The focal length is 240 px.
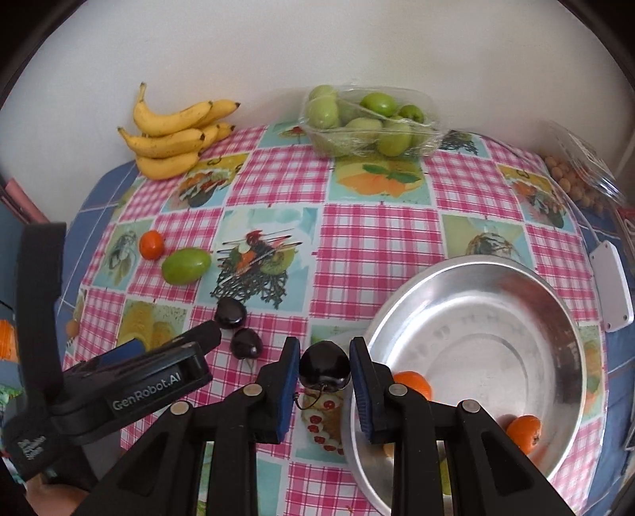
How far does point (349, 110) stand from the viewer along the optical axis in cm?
25.6

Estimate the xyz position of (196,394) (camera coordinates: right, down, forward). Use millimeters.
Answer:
(-117, 107, 188)

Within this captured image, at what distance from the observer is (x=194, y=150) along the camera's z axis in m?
0.32

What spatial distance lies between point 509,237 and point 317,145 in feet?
0.84

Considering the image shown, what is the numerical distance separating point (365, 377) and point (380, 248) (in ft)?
0.53

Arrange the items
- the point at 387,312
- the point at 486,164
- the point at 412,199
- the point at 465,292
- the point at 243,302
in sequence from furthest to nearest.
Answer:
the point at 486,164 > the point at 412,199 > the point at 243,302 > the point at 465,292 > the point at 387,312

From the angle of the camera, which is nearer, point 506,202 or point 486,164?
point 506,202

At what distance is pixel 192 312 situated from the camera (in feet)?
0.74

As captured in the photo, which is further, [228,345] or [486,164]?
[486,164]

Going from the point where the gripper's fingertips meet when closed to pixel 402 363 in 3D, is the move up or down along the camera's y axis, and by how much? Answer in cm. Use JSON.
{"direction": "down", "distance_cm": 3.1}

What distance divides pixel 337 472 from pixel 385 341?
0.374ft

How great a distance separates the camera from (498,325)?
0.18 meters

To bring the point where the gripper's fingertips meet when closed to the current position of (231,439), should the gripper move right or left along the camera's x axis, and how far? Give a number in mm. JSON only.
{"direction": "left", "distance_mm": 27}

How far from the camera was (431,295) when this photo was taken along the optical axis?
0.607 ft

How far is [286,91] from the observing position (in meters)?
0.31

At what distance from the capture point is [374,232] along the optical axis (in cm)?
23.6

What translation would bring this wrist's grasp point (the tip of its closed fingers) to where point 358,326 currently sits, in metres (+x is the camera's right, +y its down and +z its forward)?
(0.029, 0.003, 0.070)

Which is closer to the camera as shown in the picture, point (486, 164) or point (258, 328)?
point (258, 328)

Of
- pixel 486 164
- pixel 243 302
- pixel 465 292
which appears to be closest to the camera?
pixel 465 292

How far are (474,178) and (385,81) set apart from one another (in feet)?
0.66

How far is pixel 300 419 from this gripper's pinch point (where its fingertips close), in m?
0.09

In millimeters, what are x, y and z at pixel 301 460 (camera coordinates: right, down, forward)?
(-17, 145, 156)

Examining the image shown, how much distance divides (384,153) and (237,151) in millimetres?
230

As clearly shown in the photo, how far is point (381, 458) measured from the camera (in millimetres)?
143

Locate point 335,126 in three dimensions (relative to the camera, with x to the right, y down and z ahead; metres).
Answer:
(0.017, -0.192, 0.261)

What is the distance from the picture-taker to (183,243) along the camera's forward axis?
0.27 meters
